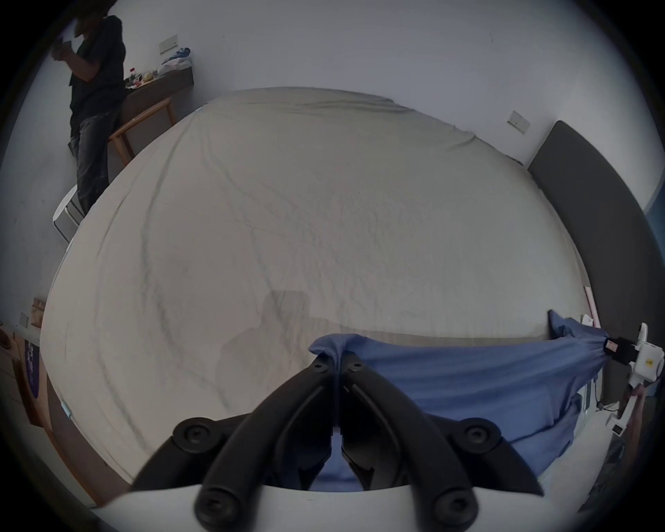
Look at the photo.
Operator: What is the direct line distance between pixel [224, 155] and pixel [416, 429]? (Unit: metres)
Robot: About 0.56 m
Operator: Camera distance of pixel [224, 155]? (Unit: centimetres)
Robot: About 39 cm
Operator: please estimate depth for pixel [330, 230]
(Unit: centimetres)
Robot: About 31 cm
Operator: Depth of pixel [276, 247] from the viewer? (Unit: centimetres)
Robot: About 28 cm
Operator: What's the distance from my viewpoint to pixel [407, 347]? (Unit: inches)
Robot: About 9 in
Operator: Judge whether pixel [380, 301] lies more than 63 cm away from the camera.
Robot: No
